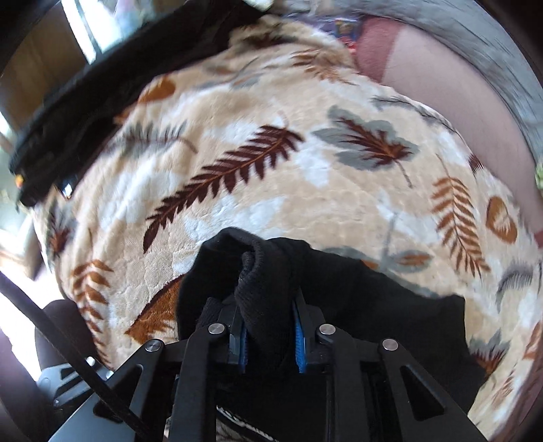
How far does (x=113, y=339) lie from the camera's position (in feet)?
0.52

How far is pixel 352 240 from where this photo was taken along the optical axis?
0.648 feet

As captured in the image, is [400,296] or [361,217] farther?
[361,217]

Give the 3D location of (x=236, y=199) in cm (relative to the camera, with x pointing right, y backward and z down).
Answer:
(-3.3, -21.4, -3.6)

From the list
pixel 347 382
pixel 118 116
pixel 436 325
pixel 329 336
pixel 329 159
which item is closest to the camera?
pixel 347 382

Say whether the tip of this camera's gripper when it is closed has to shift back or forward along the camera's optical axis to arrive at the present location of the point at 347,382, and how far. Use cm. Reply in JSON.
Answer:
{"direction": "back", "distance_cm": 8.0}

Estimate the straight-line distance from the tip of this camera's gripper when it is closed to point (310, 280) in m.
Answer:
0.03

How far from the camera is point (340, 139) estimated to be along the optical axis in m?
0.24

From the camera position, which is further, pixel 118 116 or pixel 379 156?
pixel 118 116

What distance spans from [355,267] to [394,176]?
0.486ft

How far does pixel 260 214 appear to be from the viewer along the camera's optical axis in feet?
0.68

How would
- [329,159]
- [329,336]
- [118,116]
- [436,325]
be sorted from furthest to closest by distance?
[118,116] > [329,159] > [436,325] > [329,336]

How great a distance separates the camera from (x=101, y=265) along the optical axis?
179mm

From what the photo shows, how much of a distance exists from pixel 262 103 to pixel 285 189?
15.0cm

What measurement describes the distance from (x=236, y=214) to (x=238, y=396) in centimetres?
17.0

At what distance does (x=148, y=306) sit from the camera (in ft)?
0.57

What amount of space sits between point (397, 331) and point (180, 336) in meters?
0.18

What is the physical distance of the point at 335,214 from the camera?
20.6 centimetres

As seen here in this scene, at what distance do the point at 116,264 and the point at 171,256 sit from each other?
0.233ft

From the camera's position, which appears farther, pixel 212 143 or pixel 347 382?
pixel 212 143

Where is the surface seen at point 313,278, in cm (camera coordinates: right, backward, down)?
(3.2, -14.4, 3.1)

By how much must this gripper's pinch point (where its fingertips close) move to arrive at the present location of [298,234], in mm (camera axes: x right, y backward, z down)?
(28, -71, -36)

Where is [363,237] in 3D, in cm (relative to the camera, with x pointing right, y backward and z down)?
(9.7, -19.8, 0.4)

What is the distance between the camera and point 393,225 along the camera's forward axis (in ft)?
0.66

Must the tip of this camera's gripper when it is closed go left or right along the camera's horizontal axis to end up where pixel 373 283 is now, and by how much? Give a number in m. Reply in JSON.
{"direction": "right", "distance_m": 0.088}

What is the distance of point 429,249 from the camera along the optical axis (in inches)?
7.55

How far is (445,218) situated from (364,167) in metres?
0.13
